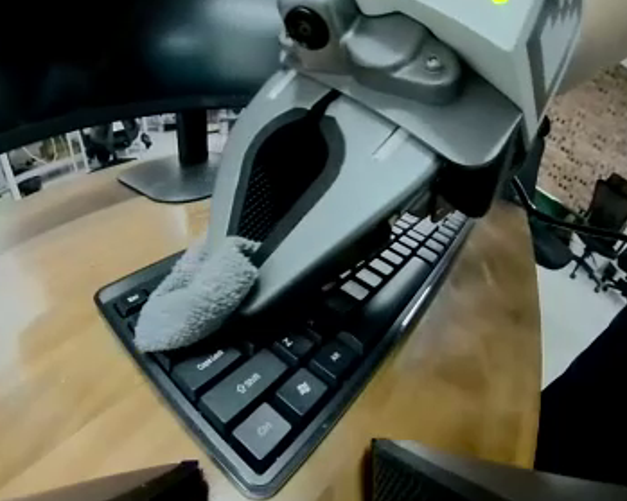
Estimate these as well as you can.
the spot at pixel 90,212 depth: 10.0in
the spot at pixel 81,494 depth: 1.0in
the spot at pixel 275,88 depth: 5.5in
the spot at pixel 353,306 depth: 6.1in
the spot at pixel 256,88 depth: 14.4in
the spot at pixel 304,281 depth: 4.6in
